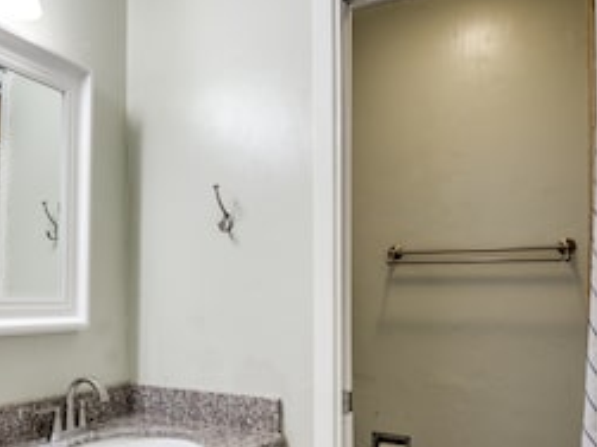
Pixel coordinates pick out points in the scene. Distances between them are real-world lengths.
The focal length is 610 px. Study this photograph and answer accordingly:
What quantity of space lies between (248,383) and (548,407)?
48.2 inches

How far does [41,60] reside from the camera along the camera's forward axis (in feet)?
5.26

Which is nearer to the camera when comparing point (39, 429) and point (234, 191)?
point (39, 429)

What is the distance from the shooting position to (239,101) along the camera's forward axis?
1.85m

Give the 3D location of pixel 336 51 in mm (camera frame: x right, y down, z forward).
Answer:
(73, -447, 1771)

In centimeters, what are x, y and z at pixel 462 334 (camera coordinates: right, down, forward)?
(60, 45, 252)

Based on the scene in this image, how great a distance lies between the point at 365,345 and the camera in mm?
2644

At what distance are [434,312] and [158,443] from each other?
1.37m

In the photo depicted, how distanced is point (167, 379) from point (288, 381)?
0.41 m

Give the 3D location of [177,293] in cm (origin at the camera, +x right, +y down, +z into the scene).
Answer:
(-39, 22, 184)

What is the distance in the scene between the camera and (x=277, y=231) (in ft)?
5.73

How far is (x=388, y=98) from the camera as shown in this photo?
276 cm

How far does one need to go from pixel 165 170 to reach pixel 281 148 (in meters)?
0.39

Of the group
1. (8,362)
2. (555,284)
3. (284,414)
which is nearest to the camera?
(8,362)

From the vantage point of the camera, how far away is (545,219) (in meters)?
2.48

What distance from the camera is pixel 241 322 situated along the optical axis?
1.75m

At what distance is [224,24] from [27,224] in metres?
0.85

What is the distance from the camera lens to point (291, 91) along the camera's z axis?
1.79 meters

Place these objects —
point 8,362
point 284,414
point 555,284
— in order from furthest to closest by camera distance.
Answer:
point 555,284, point 284,414, point 8,362

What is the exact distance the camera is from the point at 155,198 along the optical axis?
1911mm

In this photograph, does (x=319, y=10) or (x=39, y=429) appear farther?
(x=319, y=10)

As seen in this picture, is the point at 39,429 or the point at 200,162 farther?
the point at 200,162

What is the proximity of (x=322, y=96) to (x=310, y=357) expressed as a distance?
0.71 m
